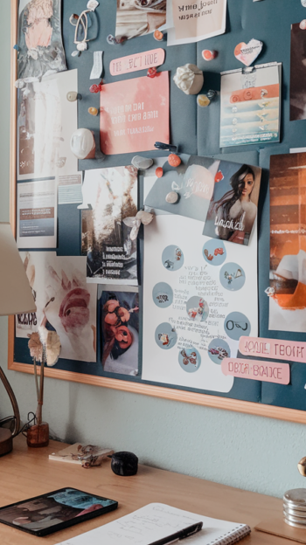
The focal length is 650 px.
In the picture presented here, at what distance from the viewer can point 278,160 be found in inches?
51.1

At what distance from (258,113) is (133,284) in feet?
1.61

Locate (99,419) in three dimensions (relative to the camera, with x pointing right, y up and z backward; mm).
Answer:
(-135, -367, -1636)

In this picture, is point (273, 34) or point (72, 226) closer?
point (273, 34)

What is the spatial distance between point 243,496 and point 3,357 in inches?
33.3

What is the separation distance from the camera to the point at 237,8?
1.35 m

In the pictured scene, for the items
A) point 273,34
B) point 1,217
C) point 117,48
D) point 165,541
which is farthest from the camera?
point 1,217

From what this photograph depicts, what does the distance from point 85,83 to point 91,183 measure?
0.85ft

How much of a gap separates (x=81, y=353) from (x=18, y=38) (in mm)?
885

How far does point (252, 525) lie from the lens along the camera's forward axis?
1186 mm

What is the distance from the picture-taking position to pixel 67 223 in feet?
5.52

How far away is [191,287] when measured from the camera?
1.44 metres

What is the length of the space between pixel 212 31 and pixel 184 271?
523 mm

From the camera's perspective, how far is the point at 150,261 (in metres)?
1.51

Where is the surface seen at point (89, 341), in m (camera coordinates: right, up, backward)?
(-0.16, -0.17, -1.64)

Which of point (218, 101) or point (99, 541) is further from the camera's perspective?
point (218, 101)

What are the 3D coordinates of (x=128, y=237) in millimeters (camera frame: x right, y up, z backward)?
(-57, 85, -1543)

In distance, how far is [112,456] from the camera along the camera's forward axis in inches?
60.0

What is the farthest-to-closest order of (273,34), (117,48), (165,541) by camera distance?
(117,48)
(273,34)
(165,541)

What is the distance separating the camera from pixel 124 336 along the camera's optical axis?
1565 mm

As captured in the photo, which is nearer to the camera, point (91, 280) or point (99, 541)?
point (99, 541)

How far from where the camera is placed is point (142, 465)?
153cm

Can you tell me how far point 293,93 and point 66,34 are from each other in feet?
2.24
